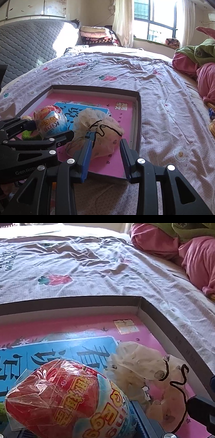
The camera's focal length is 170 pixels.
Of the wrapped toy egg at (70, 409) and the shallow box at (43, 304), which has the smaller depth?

the wrapped toy egg

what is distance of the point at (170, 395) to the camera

12.8 cm

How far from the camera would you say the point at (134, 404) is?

10.4 cm

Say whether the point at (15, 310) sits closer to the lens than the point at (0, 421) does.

no

